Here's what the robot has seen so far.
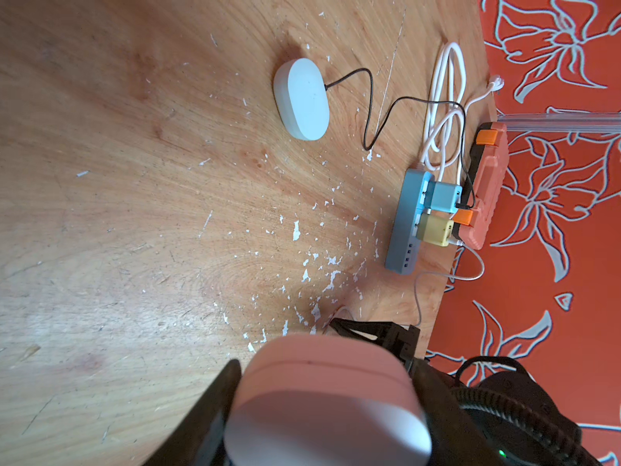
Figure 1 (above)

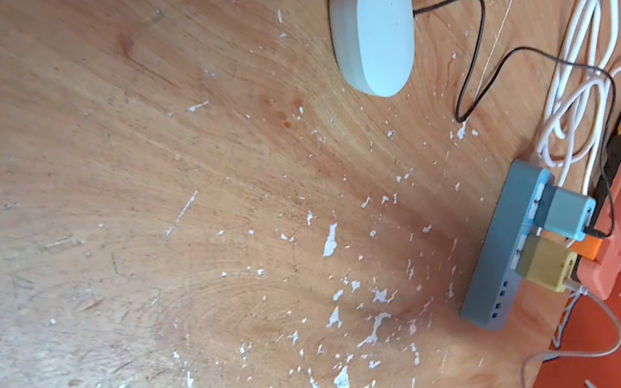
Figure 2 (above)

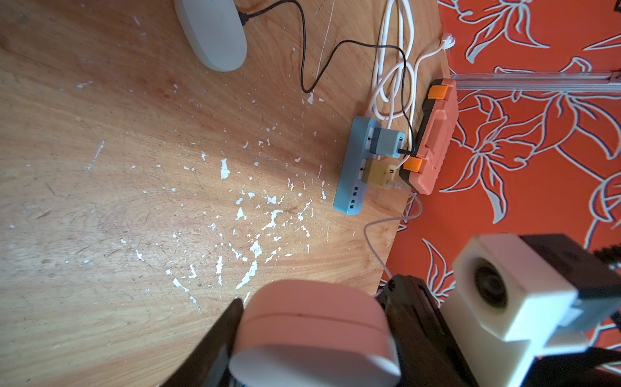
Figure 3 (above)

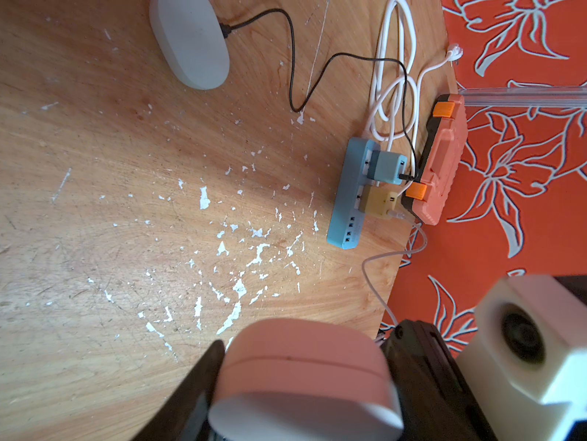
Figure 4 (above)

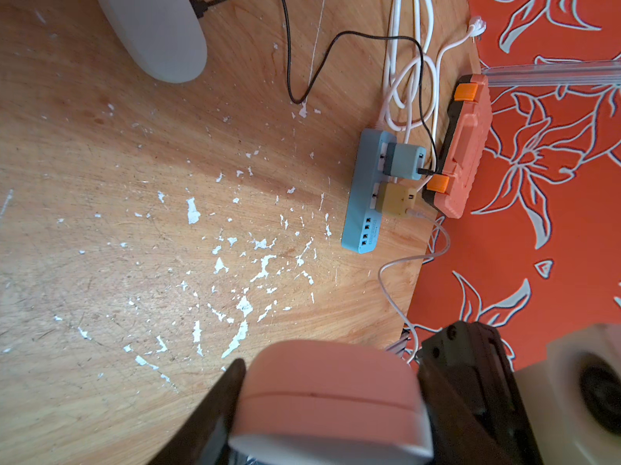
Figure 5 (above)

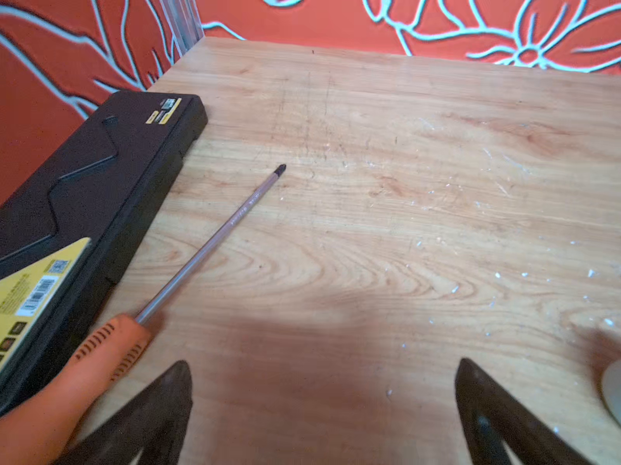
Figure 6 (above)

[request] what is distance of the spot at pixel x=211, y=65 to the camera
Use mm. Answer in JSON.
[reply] {"estimate_mm": 361}
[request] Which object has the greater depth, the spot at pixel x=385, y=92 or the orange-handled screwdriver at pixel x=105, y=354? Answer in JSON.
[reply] {"estimate": "spot at pixel x=385, y=92"}
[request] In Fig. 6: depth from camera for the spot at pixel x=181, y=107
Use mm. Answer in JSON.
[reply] {"estimate_mm": 248}
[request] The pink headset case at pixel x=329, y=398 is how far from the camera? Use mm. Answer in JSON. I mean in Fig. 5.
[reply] {"estimate_mm": 67}
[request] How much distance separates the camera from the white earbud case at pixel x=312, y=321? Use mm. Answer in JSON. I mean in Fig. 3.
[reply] {"estimate_mm": 67}
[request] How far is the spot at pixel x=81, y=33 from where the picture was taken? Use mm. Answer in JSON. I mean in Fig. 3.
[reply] {"estimate_mm": 133}
